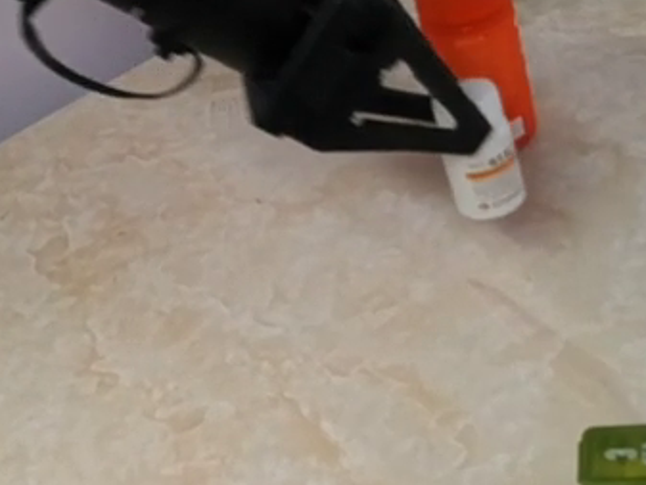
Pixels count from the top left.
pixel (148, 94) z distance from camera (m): 0.712
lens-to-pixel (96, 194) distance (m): 0.653
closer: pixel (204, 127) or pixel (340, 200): pixel (340, 200)
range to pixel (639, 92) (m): 0.571
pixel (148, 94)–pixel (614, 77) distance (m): 0.332
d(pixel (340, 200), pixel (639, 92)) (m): 0.190
